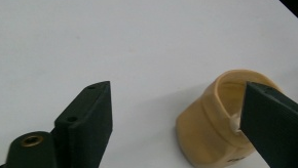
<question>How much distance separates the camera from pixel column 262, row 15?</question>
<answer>about 443 mm</answer>
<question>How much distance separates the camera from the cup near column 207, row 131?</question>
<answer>about 183 mm</answer>
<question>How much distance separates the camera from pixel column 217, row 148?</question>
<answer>about 182 mm</answer>
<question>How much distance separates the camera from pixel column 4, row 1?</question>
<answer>about 277 mm</answer>
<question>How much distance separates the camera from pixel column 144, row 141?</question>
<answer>about 218 mm</answer>
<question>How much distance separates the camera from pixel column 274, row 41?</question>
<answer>about 400 mm</answer>
